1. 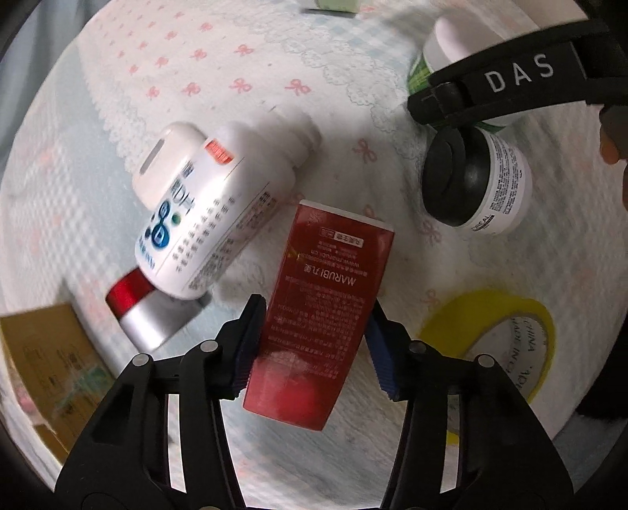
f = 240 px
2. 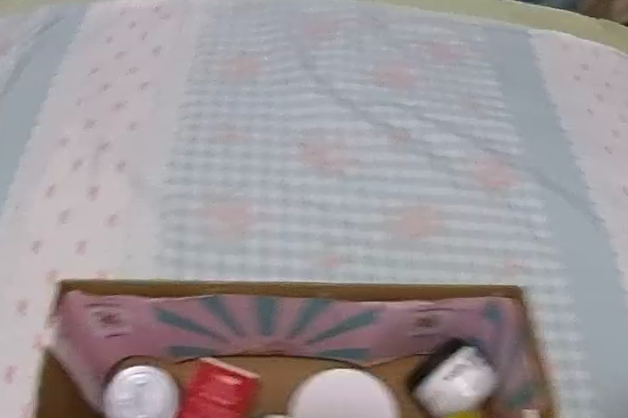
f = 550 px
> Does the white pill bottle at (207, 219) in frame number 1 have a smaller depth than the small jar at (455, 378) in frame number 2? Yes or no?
Yes
